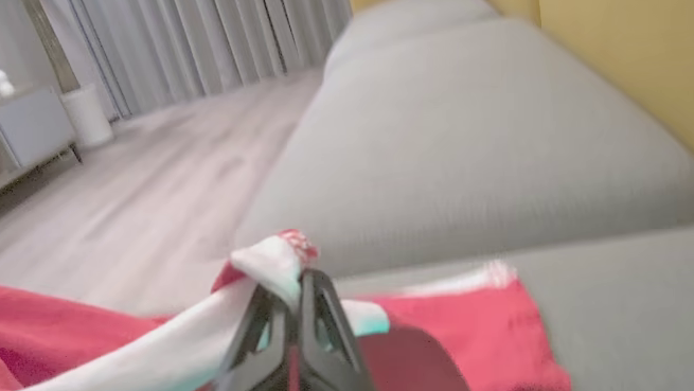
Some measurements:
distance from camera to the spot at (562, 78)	0.86 metres
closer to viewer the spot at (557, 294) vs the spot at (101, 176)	the spot at (557, 294)
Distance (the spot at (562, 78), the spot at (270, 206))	0.50 metres
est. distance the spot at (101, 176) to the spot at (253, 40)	1.58 metres
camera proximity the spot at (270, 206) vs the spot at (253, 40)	the spot at (270, 206)
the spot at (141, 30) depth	3.67 metres
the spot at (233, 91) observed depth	3.66 metres
